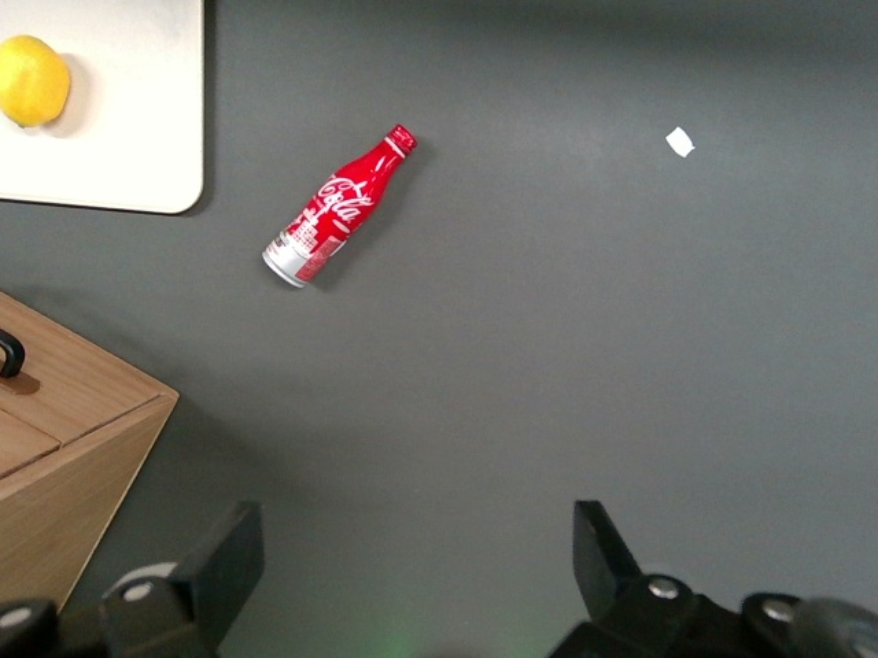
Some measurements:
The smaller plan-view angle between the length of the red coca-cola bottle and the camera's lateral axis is 46°.
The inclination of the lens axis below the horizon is 80°.
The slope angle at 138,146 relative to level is 2°.
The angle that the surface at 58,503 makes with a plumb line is 0°.
